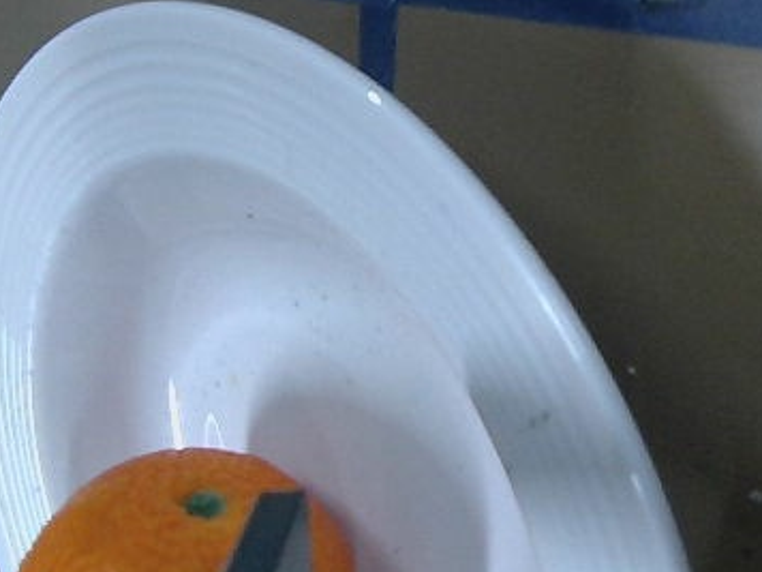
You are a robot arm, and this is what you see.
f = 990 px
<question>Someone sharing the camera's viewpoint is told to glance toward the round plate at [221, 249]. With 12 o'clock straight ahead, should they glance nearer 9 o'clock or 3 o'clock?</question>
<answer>9 o'clock.</answer>
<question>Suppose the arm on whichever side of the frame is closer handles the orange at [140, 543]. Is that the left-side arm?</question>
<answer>Yes.</answer>
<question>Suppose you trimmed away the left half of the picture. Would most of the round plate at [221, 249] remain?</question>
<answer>No.</answer>
